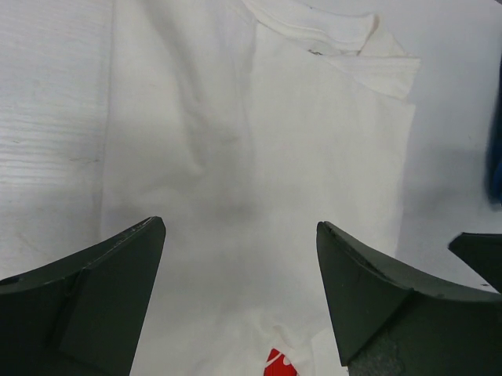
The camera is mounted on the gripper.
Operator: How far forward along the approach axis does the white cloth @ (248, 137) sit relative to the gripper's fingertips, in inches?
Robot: 3.7 inches
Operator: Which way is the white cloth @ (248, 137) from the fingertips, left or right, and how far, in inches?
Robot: right 0.1 inches
